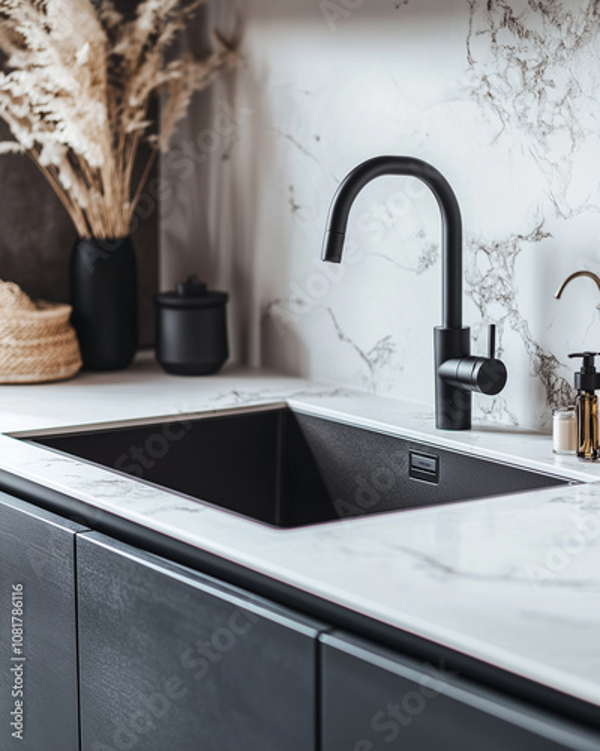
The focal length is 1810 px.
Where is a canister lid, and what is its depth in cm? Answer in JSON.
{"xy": [191, 296], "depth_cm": 281.9}
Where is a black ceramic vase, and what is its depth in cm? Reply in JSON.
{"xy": [105, 302], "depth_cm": 287.0}
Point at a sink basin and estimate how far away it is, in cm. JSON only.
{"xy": [293, 466], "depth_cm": 256.8}
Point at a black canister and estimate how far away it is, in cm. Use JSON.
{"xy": [191, 329], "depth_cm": 279.8}
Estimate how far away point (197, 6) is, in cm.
294.4
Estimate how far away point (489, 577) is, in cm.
185.3
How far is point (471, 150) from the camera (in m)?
2.450
